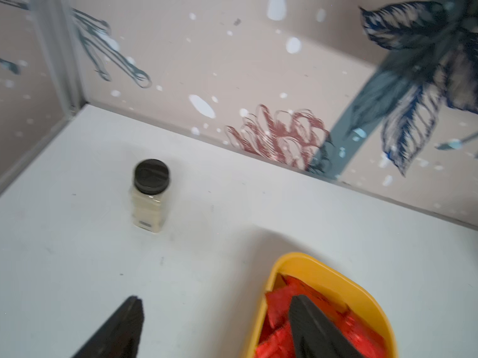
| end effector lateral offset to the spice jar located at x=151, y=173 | left 79 mm |
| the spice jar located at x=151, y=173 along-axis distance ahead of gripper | 167 mm |
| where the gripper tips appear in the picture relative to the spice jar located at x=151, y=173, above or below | below |
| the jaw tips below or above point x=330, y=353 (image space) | above |
